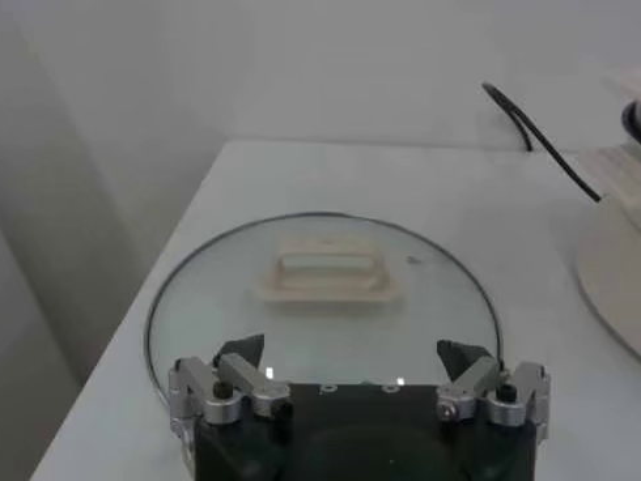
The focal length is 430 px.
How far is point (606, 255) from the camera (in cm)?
35.3
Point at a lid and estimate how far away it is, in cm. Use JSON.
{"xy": [334, 341], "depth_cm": 32.9}
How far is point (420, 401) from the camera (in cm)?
15.0
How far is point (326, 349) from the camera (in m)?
0.323
